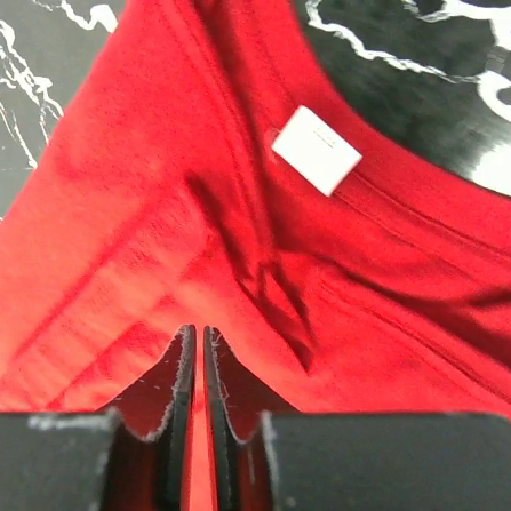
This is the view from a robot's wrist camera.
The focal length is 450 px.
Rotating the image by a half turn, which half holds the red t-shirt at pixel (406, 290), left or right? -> left
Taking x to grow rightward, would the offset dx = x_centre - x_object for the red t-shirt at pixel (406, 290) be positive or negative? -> negative
